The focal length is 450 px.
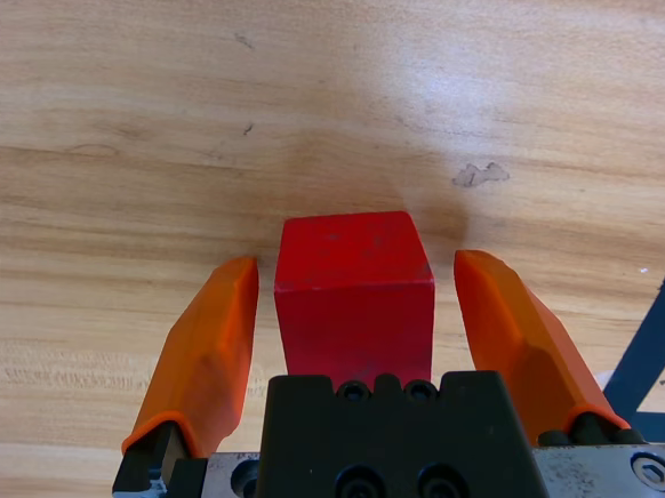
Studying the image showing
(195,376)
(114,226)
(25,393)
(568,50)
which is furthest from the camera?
(25,393)

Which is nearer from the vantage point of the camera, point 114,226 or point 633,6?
point 633,6

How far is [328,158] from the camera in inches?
5.29

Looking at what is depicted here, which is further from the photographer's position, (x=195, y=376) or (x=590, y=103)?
(x=590, y=103)

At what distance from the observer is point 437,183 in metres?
0.139

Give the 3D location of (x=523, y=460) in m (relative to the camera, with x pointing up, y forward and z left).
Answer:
(-0.031, 0.065, -0.028)

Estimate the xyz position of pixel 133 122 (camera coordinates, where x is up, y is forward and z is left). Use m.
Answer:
(0.036, 0.128, 0.057)

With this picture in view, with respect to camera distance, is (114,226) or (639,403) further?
(639,403)

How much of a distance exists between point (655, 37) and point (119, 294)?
0.595 feet

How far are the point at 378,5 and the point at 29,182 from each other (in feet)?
0.380

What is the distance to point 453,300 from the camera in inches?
6.37

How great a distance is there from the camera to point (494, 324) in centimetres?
11.5

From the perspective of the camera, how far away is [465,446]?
0.220 ft

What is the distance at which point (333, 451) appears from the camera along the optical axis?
0.067m

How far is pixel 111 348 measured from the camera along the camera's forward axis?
171mm

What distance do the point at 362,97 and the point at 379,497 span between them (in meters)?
0.100

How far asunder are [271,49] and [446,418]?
9.9 cm

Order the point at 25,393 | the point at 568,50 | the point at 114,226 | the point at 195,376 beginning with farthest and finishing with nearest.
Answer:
the point at 25,393, the point at 114,226, the point at 568,50, the point at 195,376

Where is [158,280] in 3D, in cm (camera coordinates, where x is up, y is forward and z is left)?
(-1.1, 15.6, 6.1)

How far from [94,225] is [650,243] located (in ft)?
0.607

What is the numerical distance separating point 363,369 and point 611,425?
0.184 ft

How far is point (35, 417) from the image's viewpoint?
7.48 inches

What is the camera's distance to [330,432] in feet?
0.230
